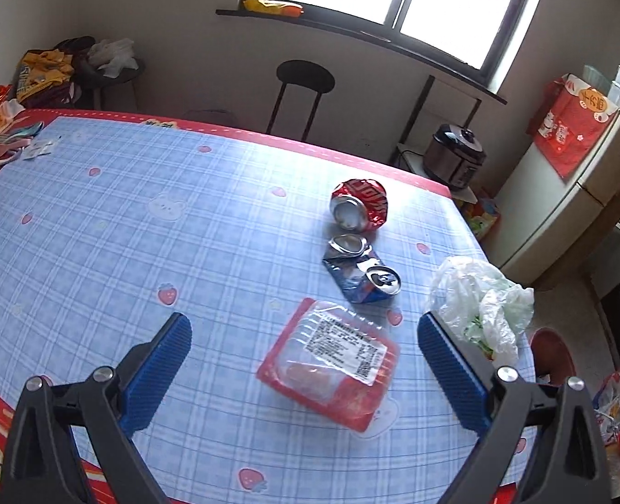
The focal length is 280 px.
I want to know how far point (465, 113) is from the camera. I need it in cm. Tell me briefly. Relative to the camera, point (465, 113) sits at a depth of 127.8 centimeters.
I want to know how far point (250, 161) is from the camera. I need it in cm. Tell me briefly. Relative to the camera, point (250, 161) sits at a depth of 50.7 centimeters.
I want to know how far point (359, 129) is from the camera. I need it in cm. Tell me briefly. Relative to the camera, point (359, 129) sits at a depth of 138.7 centimeters.
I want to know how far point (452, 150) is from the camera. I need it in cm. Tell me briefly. Relative to the camera, point (452, 150) sits at a depth of 109.1 centimeters.
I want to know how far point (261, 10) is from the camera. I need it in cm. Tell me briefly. Relative to the camera, point (261, 10) sits at a depth of 84.5 centimeters.
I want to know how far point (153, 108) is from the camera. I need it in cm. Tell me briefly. Relative to the camera, point (153, 108) sits at a depth of 116.0 centimeters.
